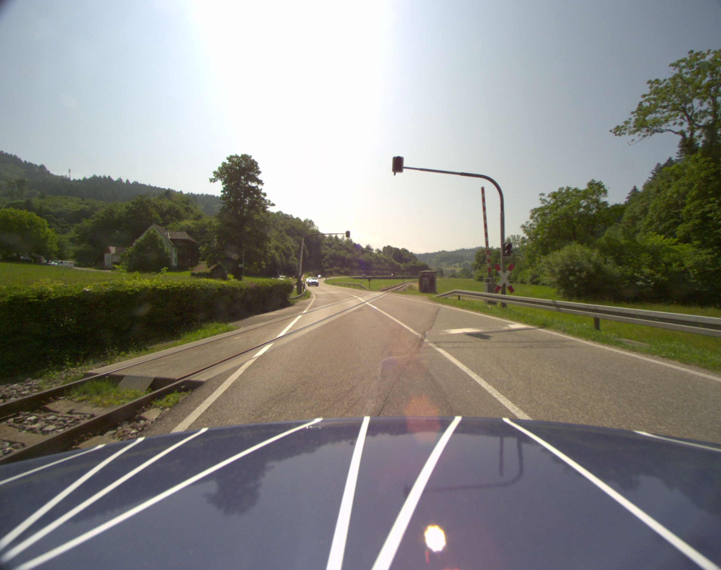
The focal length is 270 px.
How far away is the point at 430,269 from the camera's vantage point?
29484mm

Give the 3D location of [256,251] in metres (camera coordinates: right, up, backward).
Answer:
(-21.84, 7.00, -57.35)

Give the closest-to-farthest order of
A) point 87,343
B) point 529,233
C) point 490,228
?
point 87,343, point 490,228, point 529,233

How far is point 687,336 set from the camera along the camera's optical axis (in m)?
4.53

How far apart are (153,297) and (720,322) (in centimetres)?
2334

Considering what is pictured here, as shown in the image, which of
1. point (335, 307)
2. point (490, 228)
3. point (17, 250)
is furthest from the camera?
point (17, 250)

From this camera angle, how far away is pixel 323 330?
8.60m

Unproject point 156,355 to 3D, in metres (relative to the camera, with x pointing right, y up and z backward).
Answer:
(-4.28, -1.47, -5.80)

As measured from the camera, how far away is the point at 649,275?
833 inches

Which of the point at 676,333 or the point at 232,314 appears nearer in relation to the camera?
the point at 676,333

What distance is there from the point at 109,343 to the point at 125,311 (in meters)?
0.87

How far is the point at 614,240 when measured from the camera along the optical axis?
24264mm

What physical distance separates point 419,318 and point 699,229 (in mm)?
24516

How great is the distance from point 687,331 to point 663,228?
3664 inches

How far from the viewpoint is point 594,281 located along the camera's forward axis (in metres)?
20.0

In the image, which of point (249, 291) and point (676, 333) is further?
point (249, 291)

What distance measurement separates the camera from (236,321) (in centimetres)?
1099

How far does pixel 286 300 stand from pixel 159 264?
256 ft

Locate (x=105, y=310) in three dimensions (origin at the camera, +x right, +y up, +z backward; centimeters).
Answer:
(-582, -59, -632)

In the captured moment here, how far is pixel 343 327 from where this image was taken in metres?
9.05

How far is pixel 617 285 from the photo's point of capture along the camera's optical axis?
21.1m

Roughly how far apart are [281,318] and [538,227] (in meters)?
31.7

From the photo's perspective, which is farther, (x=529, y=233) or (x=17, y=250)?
(x=17, y=250)
